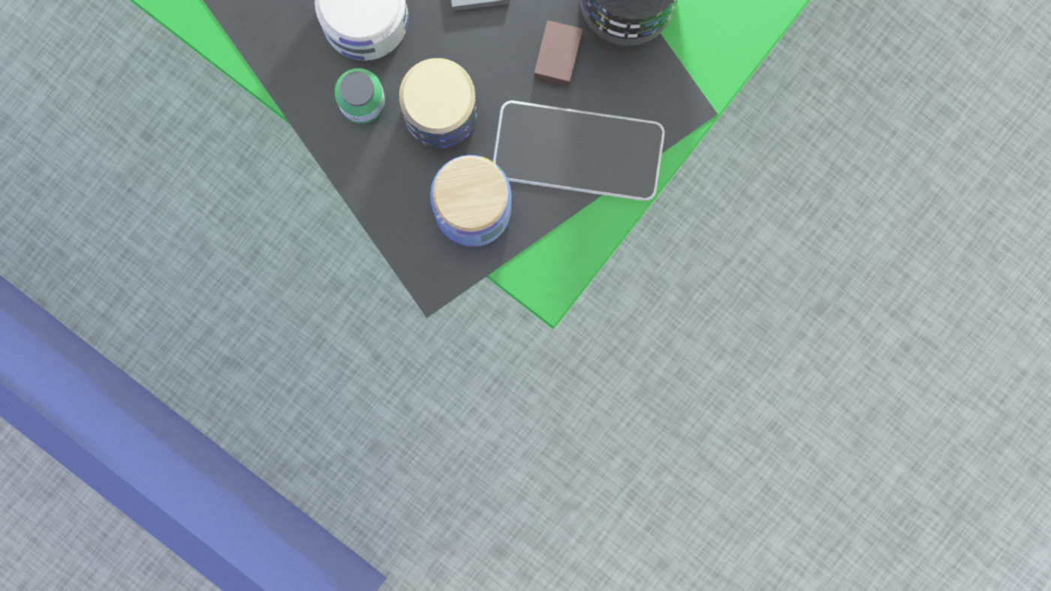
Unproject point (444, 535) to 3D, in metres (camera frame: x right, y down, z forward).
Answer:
(-0.094, 0.279, 3.395)

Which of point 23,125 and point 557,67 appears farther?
point 23,125

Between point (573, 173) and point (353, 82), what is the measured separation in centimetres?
22.2

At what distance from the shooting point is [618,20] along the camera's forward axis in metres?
2.530

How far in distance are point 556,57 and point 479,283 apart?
0.813 meters

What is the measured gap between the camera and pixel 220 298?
341.1 cm

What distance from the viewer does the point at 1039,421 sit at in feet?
11.173

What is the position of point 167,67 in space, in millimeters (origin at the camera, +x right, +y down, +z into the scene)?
(-420, -268, 3427)

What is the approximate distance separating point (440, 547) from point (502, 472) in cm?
11.3

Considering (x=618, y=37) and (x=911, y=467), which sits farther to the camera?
(x=911, y=467)

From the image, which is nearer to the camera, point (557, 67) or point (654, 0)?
point (654, 0)

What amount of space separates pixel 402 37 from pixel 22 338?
474 millimetres

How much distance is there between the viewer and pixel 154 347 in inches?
134.13

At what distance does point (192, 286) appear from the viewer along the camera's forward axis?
3411 millimetres

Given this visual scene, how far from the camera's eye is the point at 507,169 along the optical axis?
104.24 inches

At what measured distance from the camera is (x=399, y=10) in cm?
255.9

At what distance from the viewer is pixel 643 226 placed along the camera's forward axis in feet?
11.213
